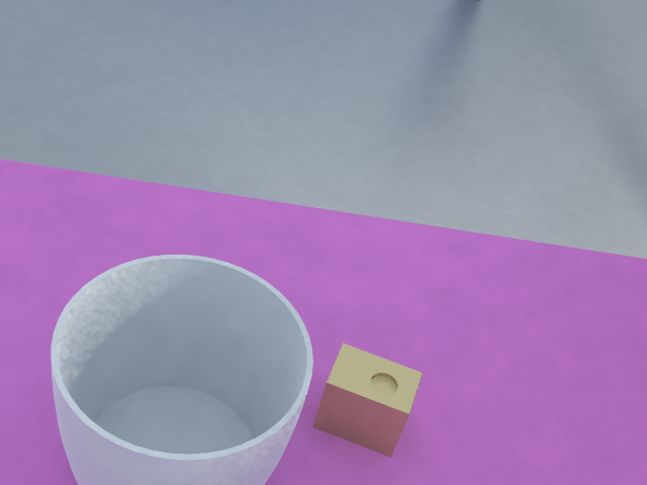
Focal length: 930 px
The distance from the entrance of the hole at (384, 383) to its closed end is 0.5 cm.
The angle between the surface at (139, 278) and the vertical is 1 degree.
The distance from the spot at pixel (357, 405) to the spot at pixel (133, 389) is 21.7 cm.
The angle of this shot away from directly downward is 47 degrees.
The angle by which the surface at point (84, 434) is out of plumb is 1 degree.
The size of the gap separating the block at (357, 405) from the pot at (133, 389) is 4.5 cm.
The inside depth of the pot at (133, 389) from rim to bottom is 16.2 cm.
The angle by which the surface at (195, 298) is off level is 86 degrees.
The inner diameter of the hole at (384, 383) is 2.7 cm.
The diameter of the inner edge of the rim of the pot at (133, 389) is 19.9 cm.
